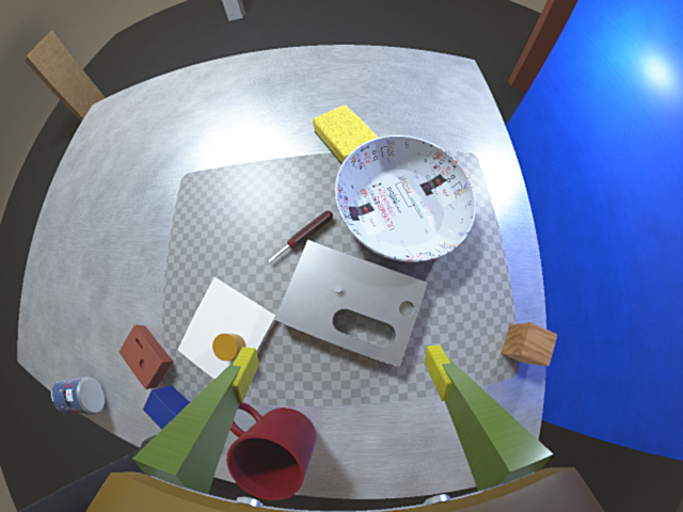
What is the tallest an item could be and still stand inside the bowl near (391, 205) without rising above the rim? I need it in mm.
43

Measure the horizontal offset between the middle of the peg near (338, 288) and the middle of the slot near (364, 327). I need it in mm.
54

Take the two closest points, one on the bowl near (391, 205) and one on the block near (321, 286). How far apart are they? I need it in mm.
12

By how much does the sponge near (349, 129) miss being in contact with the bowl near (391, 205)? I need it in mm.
10

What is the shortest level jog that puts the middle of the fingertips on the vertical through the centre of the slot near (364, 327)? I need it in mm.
26

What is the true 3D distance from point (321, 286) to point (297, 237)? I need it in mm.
79

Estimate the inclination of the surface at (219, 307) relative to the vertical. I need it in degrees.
90

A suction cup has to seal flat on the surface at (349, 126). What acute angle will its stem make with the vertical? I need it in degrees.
0

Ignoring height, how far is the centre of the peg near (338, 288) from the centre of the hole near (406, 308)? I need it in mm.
83

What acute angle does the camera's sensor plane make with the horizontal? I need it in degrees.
16

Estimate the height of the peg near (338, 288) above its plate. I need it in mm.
6

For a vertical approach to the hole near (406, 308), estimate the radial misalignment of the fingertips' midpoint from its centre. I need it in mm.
79

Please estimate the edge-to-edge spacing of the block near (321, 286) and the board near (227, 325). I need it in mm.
6

